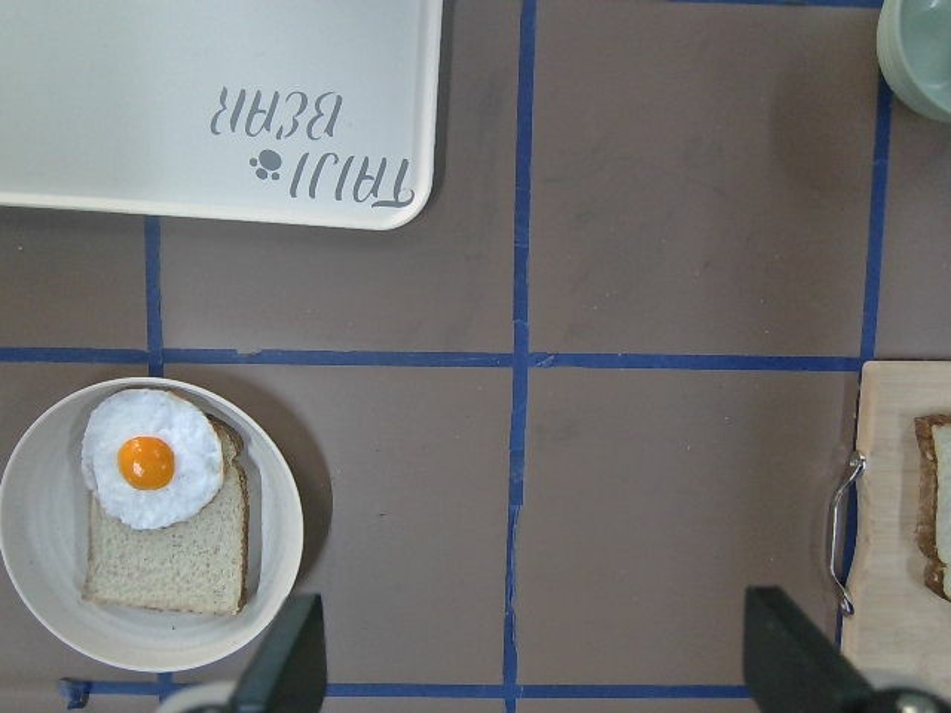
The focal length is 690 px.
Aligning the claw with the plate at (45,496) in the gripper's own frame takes 30.1 cm left and 6.8 cm down.
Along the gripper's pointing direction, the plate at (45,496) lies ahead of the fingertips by 29.1 cm.
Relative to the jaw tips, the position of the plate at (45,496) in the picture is higher.
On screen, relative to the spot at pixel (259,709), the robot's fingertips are higher.
